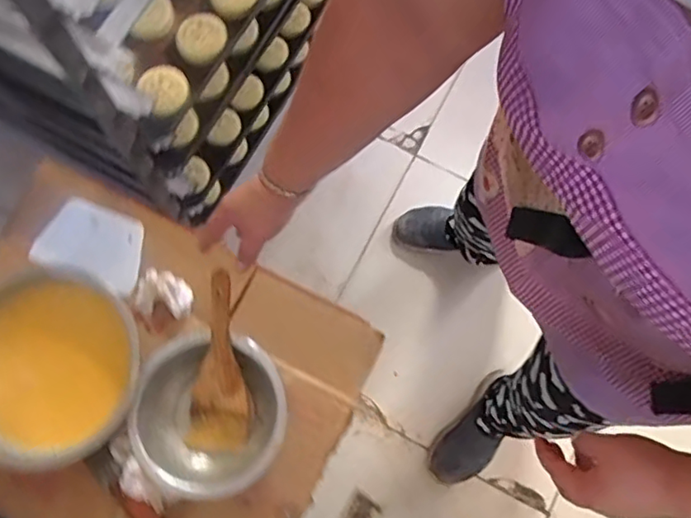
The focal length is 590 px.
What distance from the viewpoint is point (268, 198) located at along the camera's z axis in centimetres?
59.8

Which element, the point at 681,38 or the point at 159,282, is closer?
the point at 681,38

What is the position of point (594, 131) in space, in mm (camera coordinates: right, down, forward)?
(120, -62, 290)

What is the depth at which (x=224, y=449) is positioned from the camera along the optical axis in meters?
0.71

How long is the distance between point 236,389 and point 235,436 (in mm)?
57

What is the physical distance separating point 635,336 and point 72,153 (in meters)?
1.10

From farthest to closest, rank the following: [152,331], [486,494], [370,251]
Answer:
[370,251] > [486,494] > [152,331]

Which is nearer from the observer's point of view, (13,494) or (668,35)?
(668,35)

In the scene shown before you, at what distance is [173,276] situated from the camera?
2.482ft

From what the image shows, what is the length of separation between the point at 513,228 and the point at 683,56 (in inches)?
12.93

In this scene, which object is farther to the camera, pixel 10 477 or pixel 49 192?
pixel 49 192

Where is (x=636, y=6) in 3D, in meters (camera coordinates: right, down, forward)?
(0.122, -0.106, 0.253)

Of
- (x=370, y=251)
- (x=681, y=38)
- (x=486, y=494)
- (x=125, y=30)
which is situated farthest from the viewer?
(x=370, y=251)

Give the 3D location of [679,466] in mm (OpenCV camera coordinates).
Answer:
(258, 161, 467)

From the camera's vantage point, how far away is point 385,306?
1343 mm

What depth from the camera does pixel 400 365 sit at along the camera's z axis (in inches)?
51.19

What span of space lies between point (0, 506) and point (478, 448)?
85.5cm

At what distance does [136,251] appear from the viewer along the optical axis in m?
0.79

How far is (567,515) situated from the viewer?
1240 mm

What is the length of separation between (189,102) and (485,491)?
97.5cm

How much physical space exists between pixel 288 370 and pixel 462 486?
2.204ft

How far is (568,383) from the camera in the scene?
74.9 cm

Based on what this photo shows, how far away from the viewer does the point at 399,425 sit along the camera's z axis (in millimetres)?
1262
